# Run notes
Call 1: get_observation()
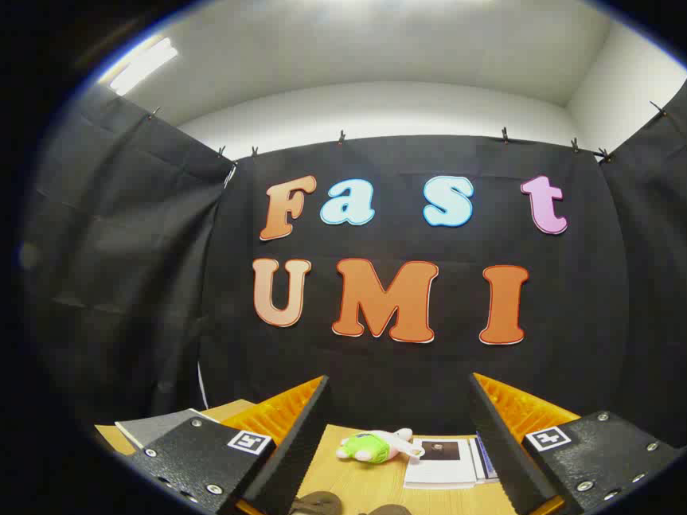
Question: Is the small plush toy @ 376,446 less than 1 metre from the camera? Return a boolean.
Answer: true

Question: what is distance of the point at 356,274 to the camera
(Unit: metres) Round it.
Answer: The camera is 0.93 metres from the point at 356,274.

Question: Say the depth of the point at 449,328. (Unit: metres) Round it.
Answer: Approximately 0.75 metres.

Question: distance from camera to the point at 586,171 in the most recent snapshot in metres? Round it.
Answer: I'd say 0.69 metres.

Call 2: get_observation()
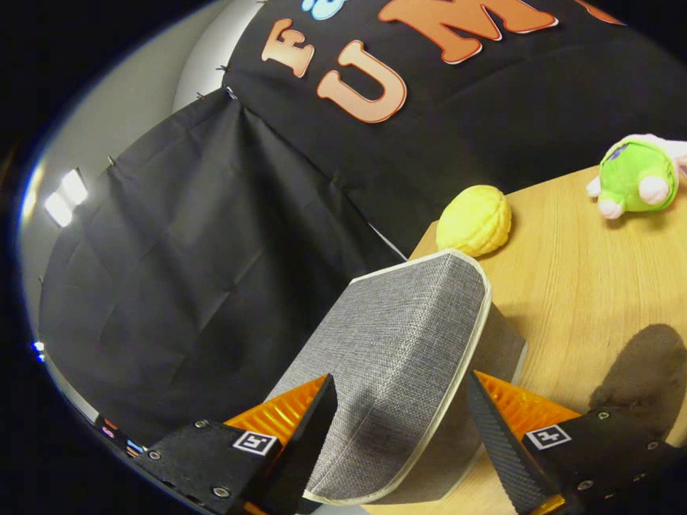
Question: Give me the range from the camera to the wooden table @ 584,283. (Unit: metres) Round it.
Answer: 0.22 metres from the camera.

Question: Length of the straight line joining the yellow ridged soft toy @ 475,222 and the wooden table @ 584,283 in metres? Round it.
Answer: Somewhere around 0.23 metres.

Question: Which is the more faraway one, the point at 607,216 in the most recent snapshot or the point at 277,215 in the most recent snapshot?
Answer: The point at 277,215 in the most recent snapshot.

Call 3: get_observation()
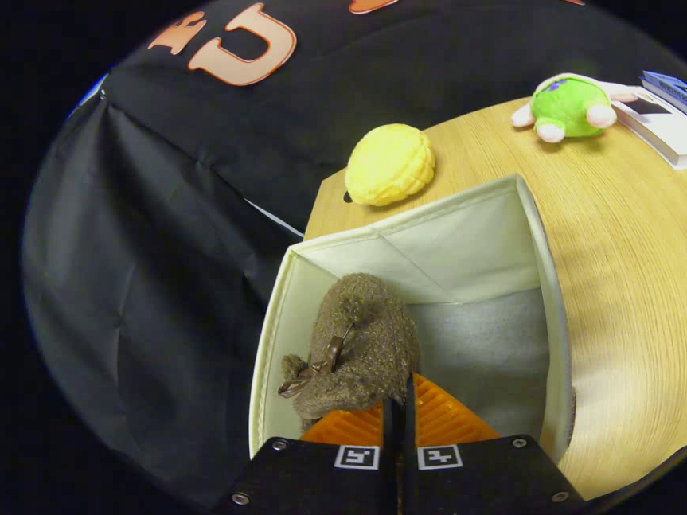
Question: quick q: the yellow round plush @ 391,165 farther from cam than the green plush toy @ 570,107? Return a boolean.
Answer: true

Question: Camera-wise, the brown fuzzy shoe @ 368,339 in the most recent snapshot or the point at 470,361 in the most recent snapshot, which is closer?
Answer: The brown fuzzy shoe @ 368,339 in the most recent snapshot, by the look of it.

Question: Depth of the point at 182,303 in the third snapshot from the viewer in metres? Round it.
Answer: The depth is 0.64 metres.

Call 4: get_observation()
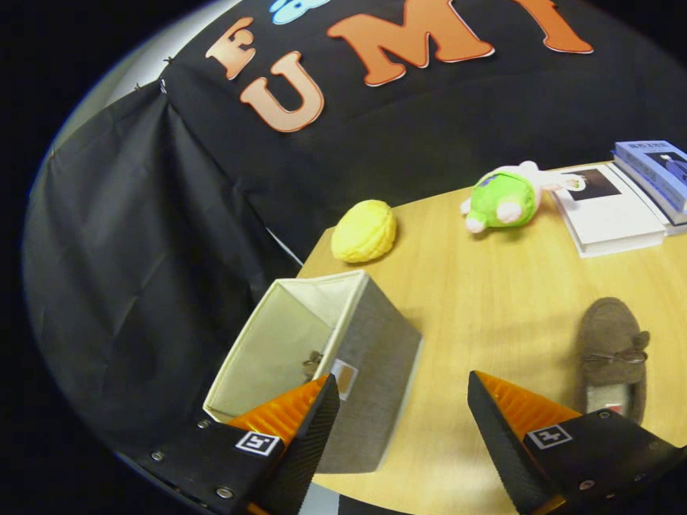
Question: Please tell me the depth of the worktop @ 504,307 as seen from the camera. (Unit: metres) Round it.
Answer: Estimated at 0.31 metres.

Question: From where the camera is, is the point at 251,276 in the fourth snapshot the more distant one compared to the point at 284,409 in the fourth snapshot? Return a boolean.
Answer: true

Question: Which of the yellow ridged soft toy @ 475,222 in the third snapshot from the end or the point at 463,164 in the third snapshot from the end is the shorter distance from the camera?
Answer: Looks like the yellow ridged soft toy @ 475,222 in the third snapshot from the end.

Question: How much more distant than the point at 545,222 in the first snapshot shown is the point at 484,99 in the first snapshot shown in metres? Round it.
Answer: by 0.75 metres

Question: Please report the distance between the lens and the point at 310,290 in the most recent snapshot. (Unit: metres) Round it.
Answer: It's 0.36 metres away.

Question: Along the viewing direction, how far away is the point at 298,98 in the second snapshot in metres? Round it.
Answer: That's 0.84 metres.

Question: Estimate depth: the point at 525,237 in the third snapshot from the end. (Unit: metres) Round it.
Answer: 0.38 metres.

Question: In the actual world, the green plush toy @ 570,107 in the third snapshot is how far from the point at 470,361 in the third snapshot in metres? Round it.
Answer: That's roughly 0.38 metres.

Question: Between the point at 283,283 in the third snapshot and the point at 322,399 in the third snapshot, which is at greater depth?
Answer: It would be the point at 283,283 in the third snapshot.

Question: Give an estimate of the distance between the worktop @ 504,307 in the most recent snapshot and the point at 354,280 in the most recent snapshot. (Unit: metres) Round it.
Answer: About 0.22 metres apart.

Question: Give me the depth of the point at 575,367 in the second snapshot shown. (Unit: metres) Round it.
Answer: Its depth is about 0.16 metres.

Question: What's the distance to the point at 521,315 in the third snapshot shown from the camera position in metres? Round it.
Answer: It's about 0.20 metres away.

